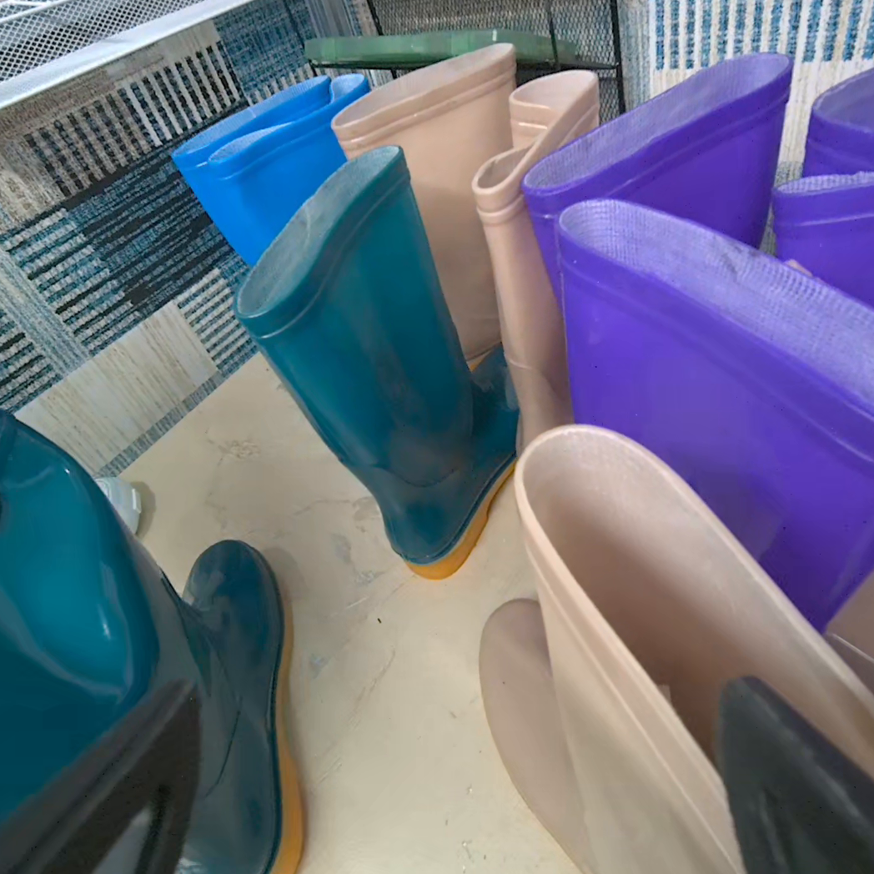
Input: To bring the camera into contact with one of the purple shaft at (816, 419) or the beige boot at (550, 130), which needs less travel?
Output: The purple shaft.
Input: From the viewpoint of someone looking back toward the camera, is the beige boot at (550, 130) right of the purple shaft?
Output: Yes.
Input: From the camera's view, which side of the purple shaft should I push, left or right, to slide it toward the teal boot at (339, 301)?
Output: Right.
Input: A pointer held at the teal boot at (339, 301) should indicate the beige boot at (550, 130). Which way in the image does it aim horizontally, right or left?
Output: Right.
